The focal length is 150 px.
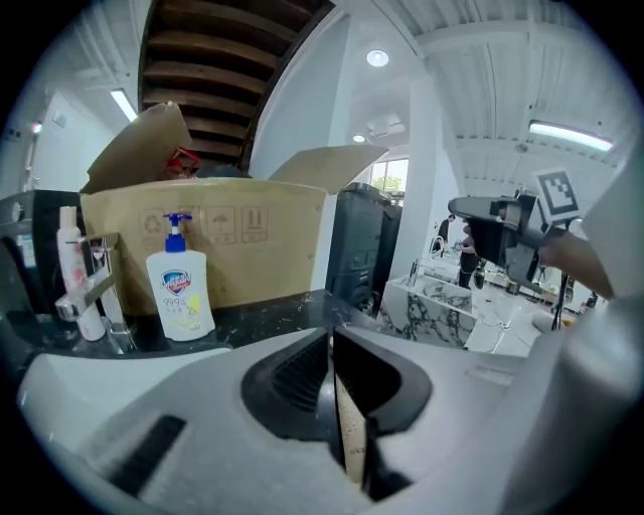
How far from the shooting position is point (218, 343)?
19.9cm

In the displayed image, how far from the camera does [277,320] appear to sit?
29.3 cm

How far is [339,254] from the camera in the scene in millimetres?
958

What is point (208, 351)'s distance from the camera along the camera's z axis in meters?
0.18

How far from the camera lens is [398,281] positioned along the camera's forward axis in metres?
0.81

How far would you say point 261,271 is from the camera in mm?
316

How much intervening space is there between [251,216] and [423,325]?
0.79 metres

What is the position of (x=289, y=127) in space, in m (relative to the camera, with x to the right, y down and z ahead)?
(-0.260, -0.907, 0.870)

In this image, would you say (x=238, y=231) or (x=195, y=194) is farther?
(x=238, y=231)

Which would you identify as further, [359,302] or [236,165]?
[236,165]

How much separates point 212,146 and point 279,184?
1953 mm

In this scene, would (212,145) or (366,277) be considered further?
(212,145)

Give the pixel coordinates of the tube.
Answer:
[350,433]

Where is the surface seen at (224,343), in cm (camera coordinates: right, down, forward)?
(-16.7, 14.6, 20.3)

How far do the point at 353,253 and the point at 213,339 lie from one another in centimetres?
87.9

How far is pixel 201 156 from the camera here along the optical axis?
4.446ft

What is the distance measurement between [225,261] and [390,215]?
1423 millimetres

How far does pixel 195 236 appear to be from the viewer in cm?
21.2
